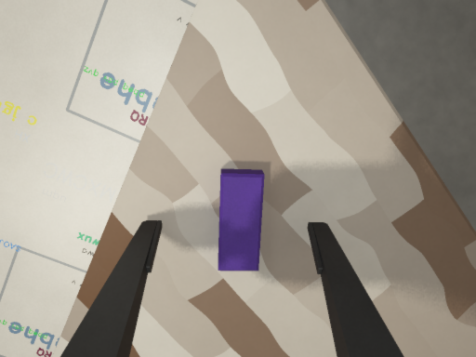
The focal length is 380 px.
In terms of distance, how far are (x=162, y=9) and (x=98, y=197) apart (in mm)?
89

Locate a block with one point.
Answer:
(240, 219)

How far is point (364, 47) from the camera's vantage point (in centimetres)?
79.6

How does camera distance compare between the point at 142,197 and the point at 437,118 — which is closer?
the point at 142,197

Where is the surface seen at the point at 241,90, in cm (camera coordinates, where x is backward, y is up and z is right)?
(-16.9, 3.9, 0.2)

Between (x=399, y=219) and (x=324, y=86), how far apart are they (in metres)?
0.077

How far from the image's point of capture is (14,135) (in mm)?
168

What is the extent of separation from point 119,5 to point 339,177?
0.125 m

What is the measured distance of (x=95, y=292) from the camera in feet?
0.624

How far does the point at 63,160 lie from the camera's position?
0.172m

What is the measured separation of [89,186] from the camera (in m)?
0.176

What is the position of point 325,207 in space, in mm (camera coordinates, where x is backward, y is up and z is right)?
(-185, -14, 43)

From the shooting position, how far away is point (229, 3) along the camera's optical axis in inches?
6.26

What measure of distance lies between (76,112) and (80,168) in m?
0.025

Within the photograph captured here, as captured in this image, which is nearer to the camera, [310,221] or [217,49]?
[217,49]

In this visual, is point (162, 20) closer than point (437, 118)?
Yes

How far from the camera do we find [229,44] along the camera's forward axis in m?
0.163

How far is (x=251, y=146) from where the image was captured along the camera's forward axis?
0.175m
